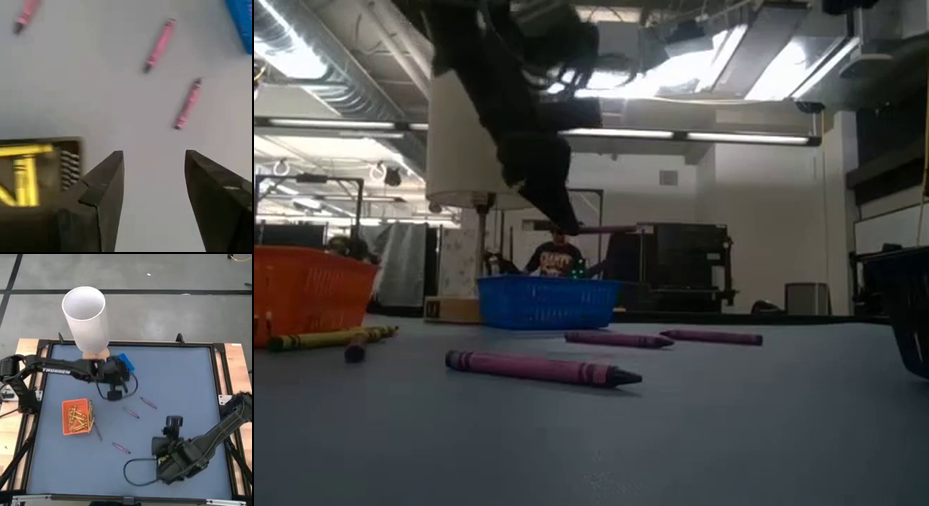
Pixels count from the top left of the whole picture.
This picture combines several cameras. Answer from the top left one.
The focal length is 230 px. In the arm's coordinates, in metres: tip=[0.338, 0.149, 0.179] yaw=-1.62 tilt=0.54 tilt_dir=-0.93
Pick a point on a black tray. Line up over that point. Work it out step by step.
Black tray: pixel (71, 159)
Where the gripper would land: (80, 137)
Error right in the image ≈ -0.017 m
Error up in the image ≈ -0.022 m
Image right, in the arm's axes = (cos(yaw), sin(yaw)) = (cos(-1.62), sin(-1.62)) = (-0.049, -0.999)
Image up, in the arm's axes = (-sin(yaw), cos(yaw)) = (0.999, -0.049)
Move = error right · image right + error up · image up = -0.017 · (-0.049, -0.999) + (-0.022) · (0.999, -0.049) = (-0.021, 0.018) m
New position = tip + move = (0.338, 0.149) + (-0.021, 0.018) = (0.317, 0.167) m
Distance to move = √((-0.021)² + 0.018²) = 0.028 m
Already lined up (within 0.02 m)? 0.028 ≥ 0.02, so no
